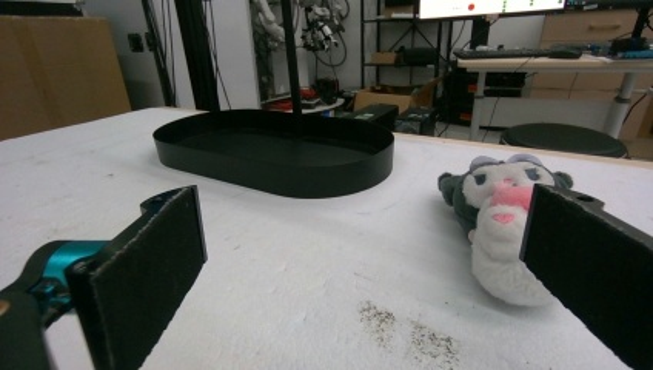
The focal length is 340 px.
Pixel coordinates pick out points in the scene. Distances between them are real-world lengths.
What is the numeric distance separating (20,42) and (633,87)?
271.4cm

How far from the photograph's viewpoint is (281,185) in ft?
0.97

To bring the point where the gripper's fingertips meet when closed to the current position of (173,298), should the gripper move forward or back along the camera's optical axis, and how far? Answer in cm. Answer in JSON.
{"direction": "back", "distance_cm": 3.8}

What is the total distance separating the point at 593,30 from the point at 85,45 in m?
2.49

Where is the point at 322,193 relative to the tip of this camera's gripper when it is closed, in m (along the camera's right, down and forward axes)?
(-0.012, 0.001, 0.178)

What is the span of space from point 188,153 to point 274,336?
240mm

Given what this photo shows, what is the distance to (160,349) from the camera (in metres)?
0.16

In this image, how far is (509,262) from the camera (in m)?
0.15

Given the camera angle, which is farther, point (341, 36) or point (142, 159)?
point (341, 36)

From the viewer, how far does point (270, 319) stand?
173mm

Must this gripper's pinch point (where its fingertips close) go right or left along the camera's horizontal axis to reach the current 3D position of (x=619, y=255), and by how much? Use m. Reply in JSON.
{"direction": "right", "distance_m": 0.047}

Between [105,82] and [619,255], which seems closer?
[619,255]

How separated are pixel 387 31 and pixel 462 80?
819 millimetres

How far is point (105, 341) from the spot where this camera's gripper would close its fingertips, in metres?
0.08

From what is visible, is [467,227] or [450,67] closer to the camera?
[467,227]

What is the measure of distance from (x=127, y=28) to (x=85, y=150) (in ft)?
6.04

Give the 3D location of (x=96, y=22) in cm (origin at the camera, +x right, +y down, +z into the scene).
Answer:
(-115.4, -81.5, 166.8)

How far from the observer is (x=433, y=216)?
0.843 feet

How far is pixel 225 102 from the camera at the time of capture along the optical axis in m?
2.28

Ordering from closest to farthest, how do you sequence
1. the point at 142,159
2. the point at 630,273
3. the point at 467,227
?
1. the point at 630,273
2. the point at 467,227
3. the point at 142,159

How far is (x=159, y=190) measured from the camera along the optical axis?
12.60 inches

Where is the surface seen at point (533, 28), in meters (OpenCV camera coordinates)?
(1.202, -0.903, 1.923)

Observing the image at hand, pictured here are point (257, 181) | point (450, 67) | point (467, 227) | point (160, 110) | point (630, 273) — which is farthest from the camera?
point (450, 67)

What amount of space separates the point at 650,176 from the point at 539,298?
0.826ft

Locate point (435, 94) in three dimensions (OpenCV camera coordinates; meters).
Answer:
(0.850, -0.699, 2.603)

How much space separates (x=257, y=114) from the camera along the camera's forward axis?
476 mm

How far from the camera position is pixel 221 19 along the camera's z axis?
6.576 ft
